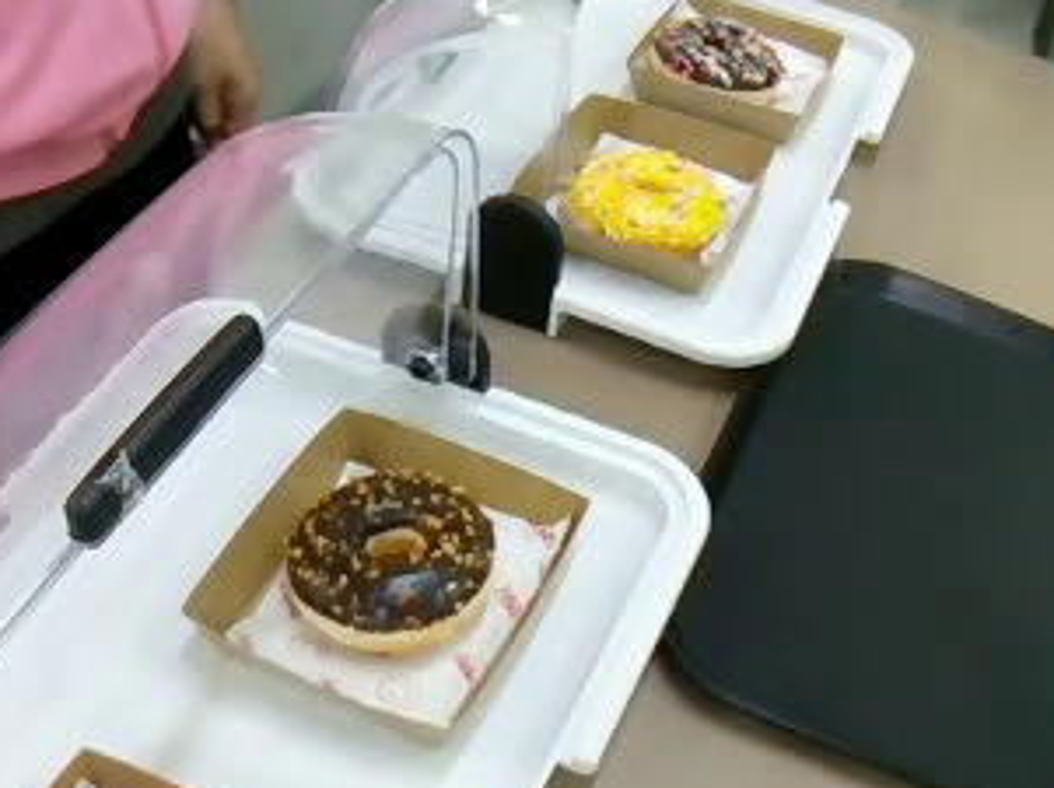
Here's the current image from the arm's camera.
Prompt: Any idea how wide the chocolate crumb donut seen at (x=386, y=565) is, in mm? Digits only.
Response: 90

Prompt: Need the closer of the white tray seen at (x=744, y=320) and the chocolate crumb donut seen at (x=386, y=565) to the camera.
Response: chocolate crumb donut

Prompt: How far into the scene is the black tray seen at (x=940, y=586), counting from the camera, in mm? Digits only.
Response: 580

